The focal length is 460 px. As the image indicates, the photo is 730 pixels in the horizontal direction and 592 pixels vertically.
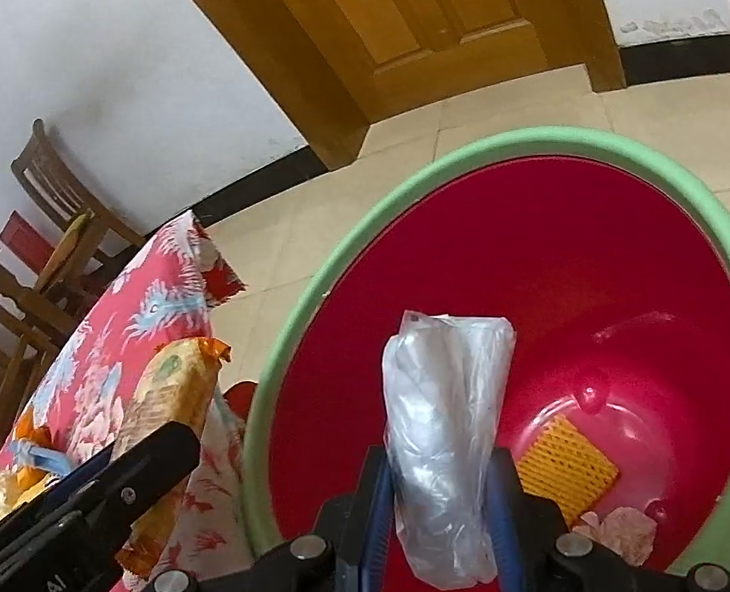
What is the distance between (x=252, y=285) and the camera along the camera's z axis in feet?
4.605

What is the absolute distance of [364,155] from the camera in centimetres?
147.8

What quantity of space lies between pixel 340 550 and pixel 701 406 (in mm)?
291

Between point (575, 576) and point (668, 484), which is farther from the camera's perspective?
point (668, 484)

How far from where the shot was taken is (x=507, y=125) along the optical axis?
3.838 ft

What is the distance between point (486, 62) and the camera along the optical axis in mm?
1283

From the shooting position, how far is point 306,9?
1256 millimetres

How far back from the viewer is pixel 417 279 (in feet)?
0.933

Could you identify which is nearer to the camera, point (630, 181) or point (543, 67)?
point (630, 181)

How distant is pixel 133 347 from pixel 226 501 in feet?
0.580

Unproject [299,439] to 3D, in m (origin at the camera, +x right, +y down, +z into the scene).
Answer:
(-0.038, 0.079, 0.243)

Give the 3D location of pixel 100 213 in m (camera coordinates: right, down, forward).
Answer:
(-1.127, -0.368, 1.679)

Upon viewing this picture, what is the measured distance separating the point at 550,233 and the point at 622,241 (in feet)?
0.145

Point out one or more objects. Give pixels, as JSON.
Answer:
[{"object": "clear plastic bag", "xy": [445, 439]}]

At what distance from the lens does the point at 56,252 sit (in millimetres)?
1634

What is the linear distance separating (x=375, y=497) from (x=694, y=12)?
4.309 feet

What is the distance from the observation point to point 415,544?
103mm
